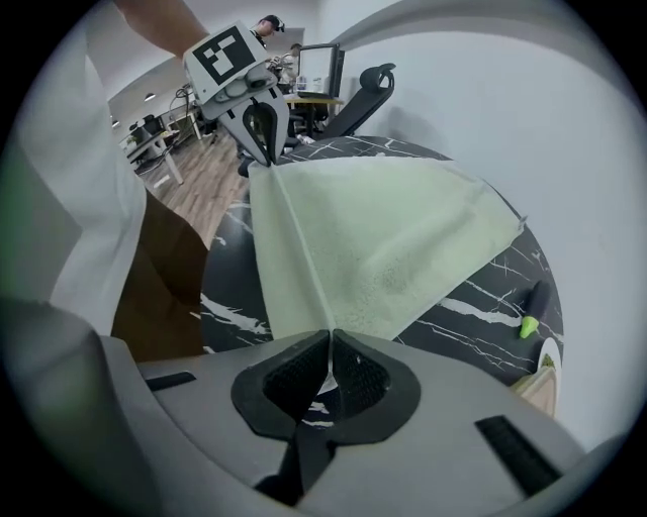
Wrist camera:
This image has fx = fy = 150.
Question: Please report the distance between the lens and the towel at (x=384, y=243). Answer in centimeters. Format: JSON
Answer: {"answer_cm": 16.3}

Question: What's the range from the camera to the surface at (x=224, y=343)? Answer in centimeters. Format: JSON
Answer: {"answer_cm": 10.9}

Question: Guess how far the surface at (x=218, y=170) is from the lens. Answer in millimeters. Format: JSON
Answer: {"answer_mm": 1571}

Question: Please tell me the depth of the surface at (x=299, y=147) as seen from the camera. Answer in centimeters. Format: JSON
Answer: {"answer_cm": 31.1}

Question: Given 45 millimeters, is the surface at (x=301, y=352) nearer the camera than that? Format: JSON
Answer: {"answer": false}

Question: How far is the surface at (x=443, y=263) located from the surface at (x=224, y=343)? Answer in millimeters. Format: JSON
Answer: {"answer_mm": 247}

